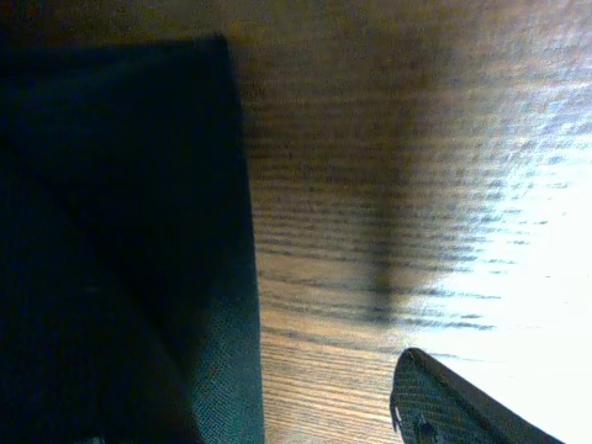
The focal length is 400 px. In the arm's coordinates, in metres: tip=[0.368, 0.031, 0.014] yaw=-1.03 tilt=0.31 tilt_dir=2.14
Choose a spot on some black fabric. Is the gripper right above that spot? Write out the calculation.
Black fabric: pixel (75, 209)
Going straight down, the gripper lands at: (293, 307)
Gap right in the picture ≈ -0.063 m
Gap up in the picture ≈ 0.026 m
Picture right, in the arm's axes = (cos(yaw), sin(yaw)) = (cos(-1.03), sin(-1.03)) = (0.515, -0.857)
Picture up, in the arm's axes = (-sin(yaw), cos(yaw)) = (0.857, 0.515)
Move = gap right × picture right + gap up × picture up = -0.063 × (0.515, -0.857) + 0.026 × (0.857, 0.515) = (-0.010, 0.067) m
Goal = tip + move = (0.368, 0.031) + (-0.010, 0.067) = (0.358, 0.098) m
Distance to move = √((-0.010)² + 0.067²) = 0.068 m
Lined up (within 0.02 m)? 0.068 ≥ 0.02, so no
